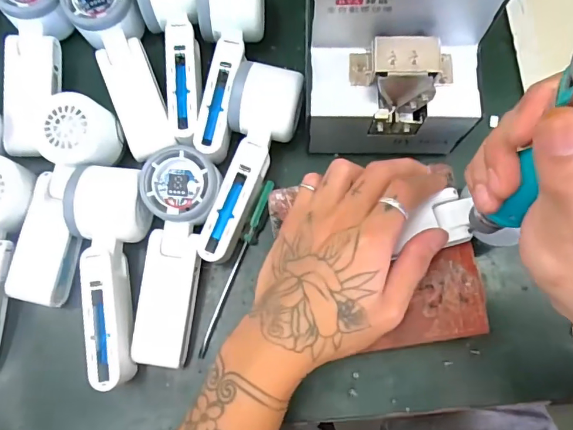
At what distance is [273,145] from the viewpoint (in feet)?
1.300

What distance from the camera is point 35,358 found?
0.373 m

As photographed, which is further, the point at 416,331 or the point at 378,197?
the point at 416,331

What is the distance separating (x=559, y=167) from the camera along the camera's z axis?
18.3 centimetres

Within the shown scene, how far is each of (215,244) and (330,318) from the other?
0.377ft

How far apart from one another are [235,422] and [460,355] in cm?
18.9

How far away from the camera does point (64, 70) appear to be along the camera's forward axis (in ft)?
1.376

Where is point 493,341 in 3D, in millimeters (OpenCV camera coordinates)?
(162, 99, 360)

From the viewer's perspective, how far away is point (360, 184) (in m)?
0.308

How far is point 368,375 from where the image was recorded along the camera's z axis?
0.361 meters

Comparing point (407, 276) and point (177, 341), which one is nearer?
point (407, 276)

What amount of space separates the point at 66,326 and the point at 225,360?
0.530ft

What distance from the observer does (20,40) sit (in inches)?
15.62

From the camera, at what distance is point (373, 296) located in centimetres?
28.0

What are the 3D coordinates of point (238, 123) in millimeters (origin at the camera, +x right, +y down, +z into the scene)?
(-39, -74, 375)

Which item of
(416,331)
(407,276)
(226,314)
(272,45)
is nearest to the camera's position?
(407,276)

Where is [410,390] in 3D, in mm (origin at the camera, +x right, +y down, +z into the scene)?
(97, 136, 358)

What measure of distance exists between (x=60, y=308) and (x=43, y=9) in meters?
0.254

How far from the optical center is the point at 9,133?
1.289 ft

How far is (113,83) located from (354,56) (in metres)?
0.208

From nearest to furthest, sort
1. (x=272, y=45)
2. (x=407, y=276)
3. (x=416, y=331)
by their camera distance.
(x=407, y=276)
(x=416, y=331)
(x=272, y=45)

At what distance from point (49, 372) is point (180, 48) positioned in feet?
0.934

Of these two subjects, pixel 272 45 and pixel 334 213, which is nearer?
pixel 334 213
